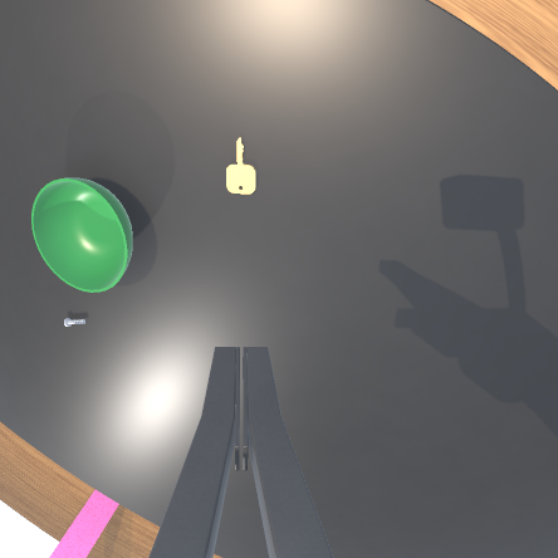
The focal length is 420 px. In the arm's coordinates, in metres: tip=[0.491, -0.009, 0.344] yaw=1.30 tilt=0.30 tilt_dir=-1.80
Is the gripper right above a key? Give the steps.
Key: at (240, 174)
Spot straight below the gripper: (327, 171)
Error right in the image: about -0.078 m
Error up in the image: about -0.008 m
Image right, in the arm's axes = (cos(yaw), sin(yaw)) = (cos(1.30), sin(1.30)) = (0.267, 0.964)
Image up, in the arm's axes = (-sin(yaw), cos(yaw)) = (-0.964, 0.267)
Move = error right * image right + error up * image up = -0.078 * (0.267, 0.964) + (-0.008) * (-0.964, 0.267) = (-0.013, -0.077) m
New position = tip + move = (0.491, -0.009) + (-0.013, -0.077) = (0.478, -0.086) m
Distance to move = sqrt((-0.013)^2 + (-0.077)^2) = 0.078 m
Lined up (within 0.02 m)? 0.078 >= 0.02, so no
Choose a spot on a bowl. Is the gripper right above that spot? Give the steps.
Bowl: at (82, 233)
Spot straight below the gripper: (327, 171)
Error right in the image: about -0.265 m
Error up in the image: about -0.087 m
Image right, in the arm's axes = (cos(yaw), sin(yaw)) = (cos(1.30), sin(1.30)) = (0.267, 0.964)
Image up, in the arm's axes = (-sin(yaw), cos(yaw)) = (-0.964, 0.267)
Move = error right * image right + error up * image up = -0.265 * (0.267, 0.964) + (-0.087) * (-0.964, 0.267) = (0.013, -0.279) m
New position = tip + move = (0.491, -0.009) + (0.013, -0.279) = (0.504, -0.288) m
Distance to move = sqrt(0.013^2 + (-0.279)^2) = 0.279 m
Lined up (within 0.02 m)? 0.279 >= 0.02, so no
